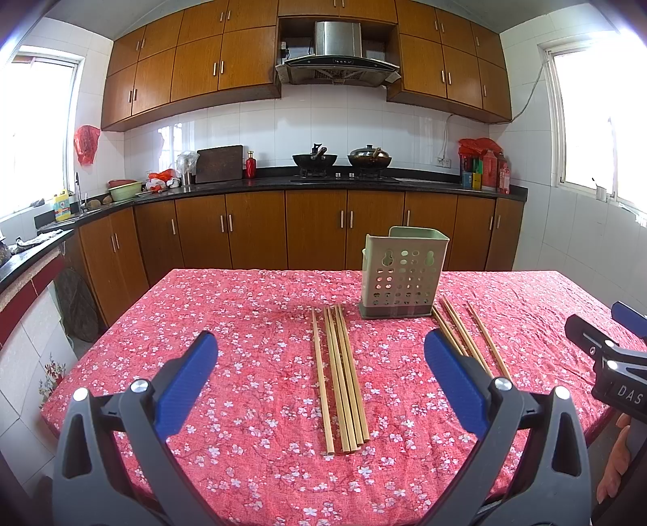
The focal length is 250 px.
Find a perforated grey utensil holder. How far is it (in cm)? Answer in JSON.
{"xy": [403, 264], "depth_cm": 37.1}
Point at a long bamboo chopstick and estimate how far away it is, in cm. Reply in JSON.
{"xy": [328, 335], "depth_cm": 36.3}
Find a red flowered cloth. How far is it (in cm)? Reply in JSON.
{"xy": [250, 446], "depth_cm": 19.1}
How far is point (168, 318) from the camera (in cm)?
38.2
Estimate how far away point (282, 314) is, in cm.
42.0
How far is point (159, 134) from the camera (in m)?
1.715
